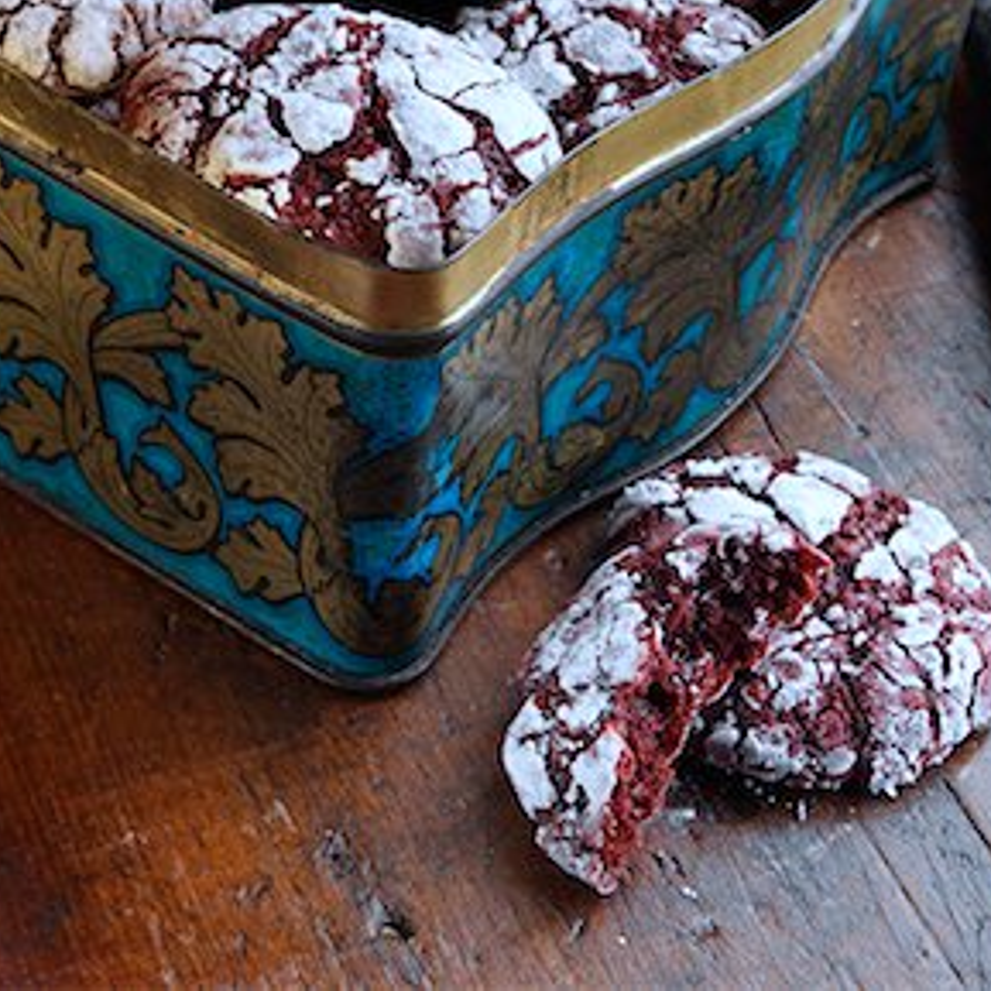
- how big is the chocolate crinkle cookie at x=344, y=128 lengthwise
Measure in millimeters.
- I'd put the chocolate crinkle cookie at x=344, y=128 at 63mm.
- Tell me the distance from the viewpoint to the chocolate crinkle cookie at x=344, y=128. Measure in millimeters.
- It's roughly 581mm from the lens.
